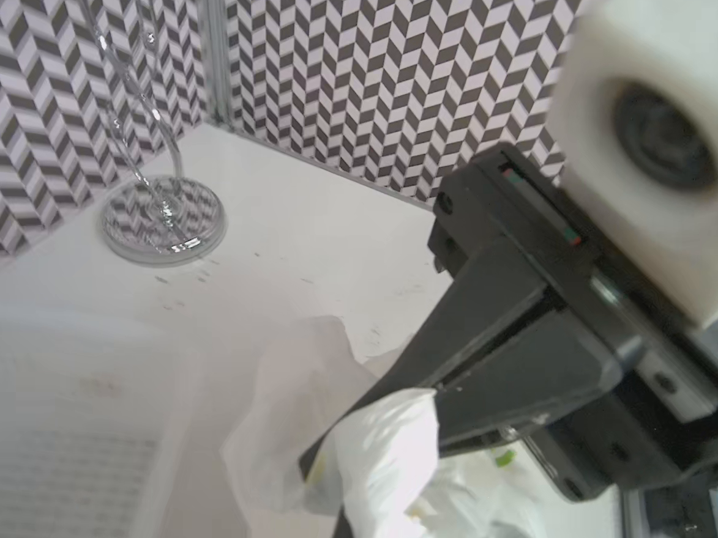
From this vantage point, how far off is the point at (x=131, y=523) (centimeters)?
31.9cm from the camera.
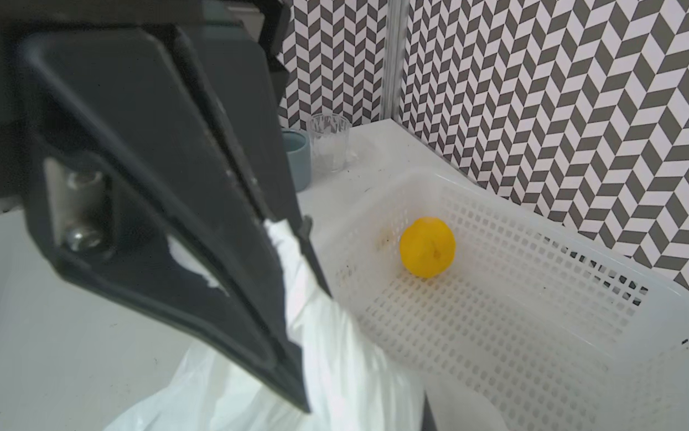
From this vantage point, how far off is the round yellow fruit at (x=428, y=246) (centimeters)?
46.5cm from the camera.
